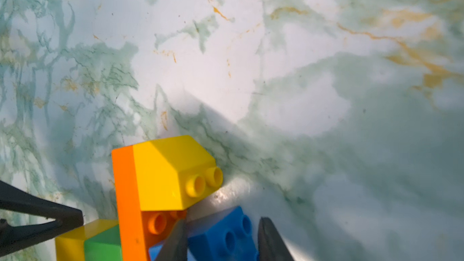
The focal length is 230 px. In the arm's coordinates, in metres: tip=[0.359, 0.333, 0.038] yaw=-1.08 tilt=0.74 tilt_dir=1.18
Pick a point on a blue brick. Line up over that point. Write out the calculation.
Blue brick: pixel (226, 245)
Spot straight below the gripper: (217, 232)
Gap right in the image: about 0.003 m
Gap up in the image: about -0.005 m
Image right, in the arm's axes = (cos(yaw), sin(yaw)) = (cos(-1.08), sin(-1.08)) = (0.471, -0.882)
Image up, in the arm's axes = (-sin(yaw), cos(yaw)) = (0.882, 0.471)
Move = gap right * image right + gap up * image up = 0.003 * (0.471, -0.882) + (-0.005) * (0.882, 0.471) = (-0.003, -0.005) m
New position = tip + move = (0.359, 0.333) + (-0.003, -0.005) = (0.356, 0.328) m
Length of the move = sqrt((-0.003)^2 + (-0.005)^2) = 0.006 m
Lined up to begin with (within 0.02 m)? 0.006 < 0.02, so yes
